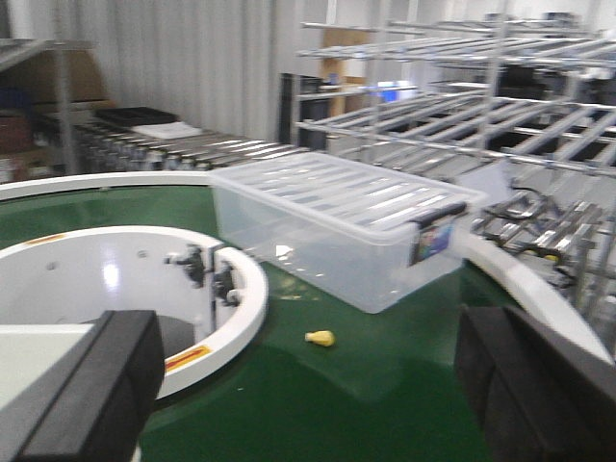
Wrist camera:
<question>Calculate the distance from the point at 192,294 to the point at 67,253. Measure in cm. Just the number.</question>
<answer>30.9</answer>
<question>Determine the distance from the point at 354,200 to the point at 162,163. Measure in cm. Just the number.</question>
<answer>163.3</answer>
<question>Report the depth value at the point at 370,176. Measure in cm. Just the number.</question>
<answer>120.0</answer>
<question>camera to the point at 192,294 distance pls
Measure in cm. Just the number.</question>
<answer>117.1</answer>
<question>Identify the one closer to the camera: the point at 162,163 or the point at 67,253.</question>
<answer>point at 67,253</answer>
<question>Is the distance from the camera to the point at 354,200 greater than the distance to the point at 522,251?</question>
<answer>nope</answer>
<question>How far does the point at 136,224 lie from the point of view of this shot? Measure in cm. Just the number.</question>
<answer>134.5</answer>
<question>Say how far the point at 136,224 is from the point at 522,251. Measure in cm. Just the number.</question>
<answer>105.2</answer>
